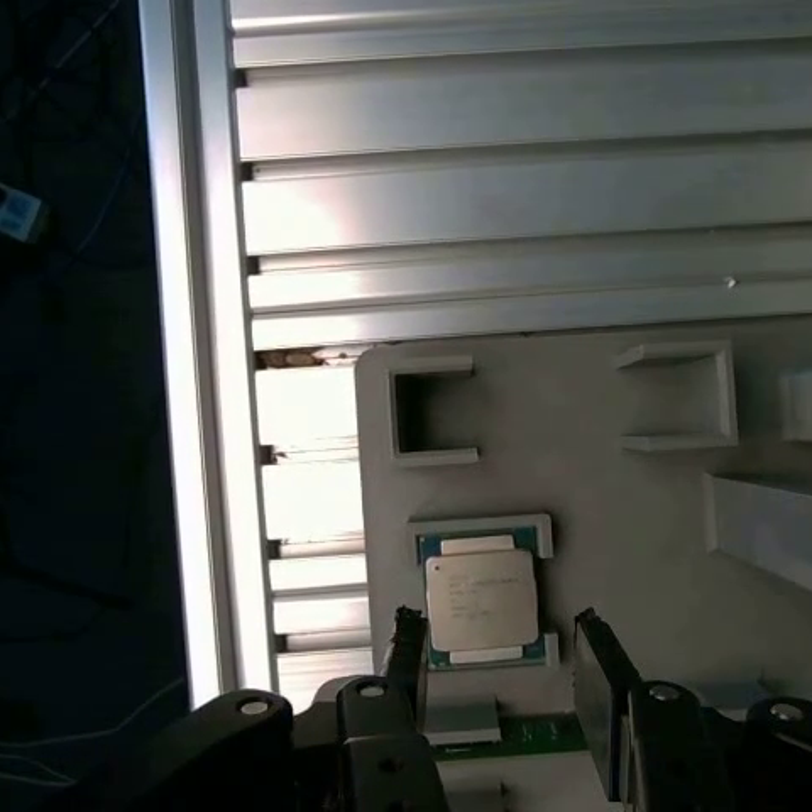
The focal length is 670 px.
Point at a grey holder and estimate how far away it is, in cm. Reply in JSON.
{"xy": [697, 371], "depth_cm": 26.0}
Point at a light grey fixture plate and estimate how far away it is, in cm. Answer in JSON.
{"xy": [547, 405], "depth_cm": 27.7}
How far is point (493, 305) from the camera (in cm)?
28.2
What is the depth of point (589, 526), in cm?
27.7
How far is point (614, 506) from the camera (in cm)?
27.7
